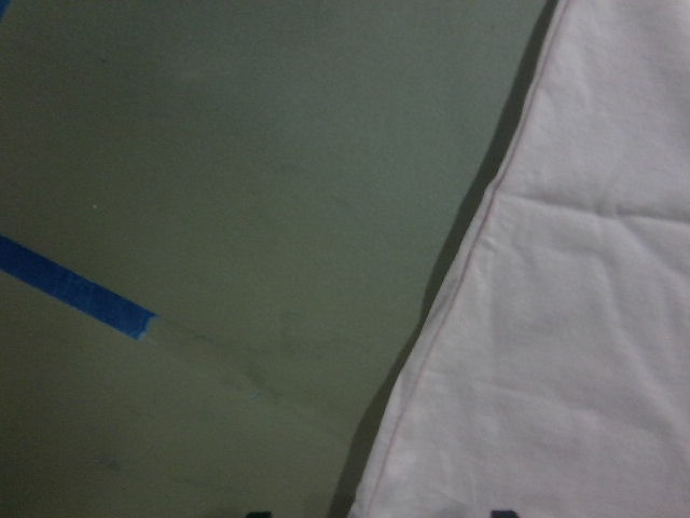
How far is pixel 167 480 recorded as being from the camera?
16.0 cm

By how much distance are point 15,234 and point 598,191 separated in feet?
0.62

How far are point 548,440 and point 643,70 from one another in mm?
123

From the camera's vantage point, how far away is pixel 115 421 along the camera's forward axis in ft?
0.53

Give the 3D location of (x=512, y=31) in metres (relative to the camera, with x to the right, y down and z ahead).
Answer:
(0.054, -0.074, 0.161)

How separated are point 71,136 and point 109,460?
0.10 m

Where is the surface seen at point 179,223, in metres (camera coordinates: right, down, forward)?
(-0.053, -0.012, 0.161)

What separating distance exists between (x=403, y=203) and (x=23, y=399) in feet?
0.45

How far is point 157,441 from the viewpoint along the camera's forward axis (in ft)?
0.53

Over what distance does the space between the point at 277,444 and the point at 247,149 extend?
9.5cm

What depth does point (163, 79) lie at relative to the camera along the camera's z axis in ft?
0.53

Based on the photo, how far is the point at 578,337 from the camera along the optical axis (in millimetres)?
161

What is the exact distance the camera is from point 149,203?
0.16 metres

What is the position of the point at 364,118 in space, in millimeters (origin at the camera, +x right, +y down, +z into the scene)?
(6, -46, 161)

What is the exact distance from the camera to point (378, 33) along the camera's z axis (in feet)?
0.53

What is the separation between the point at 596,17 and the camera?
16.2 cm

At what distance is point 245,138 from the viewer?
0.16 m

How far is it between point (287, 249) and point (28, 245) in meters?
0.08
